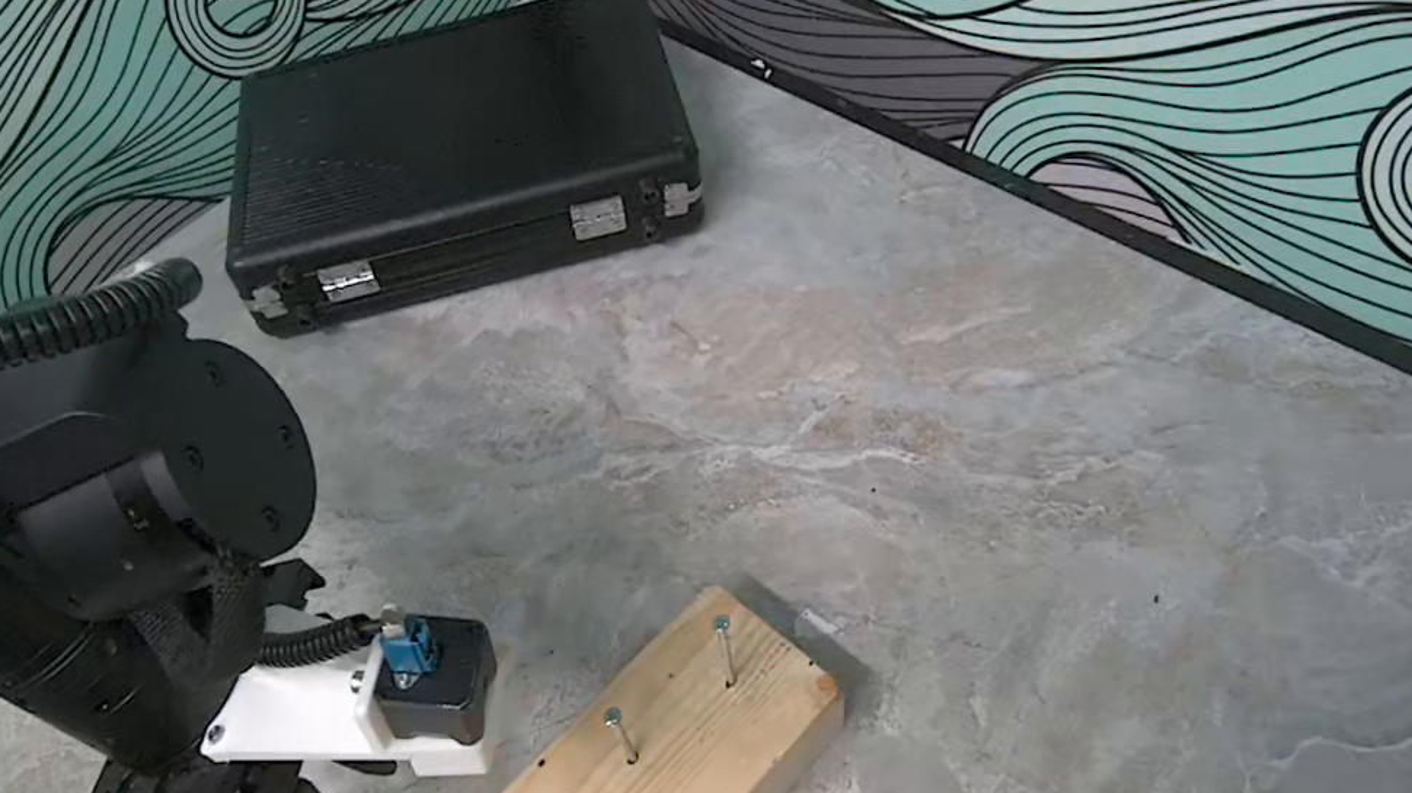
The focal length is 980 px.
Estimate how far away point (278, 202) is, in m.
0.621
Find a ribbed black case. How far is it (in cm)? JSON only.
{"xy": [482, 150], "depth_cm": 63.5}
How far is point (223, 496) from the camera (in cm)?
26.1
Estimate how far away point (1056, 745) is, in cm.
44.0
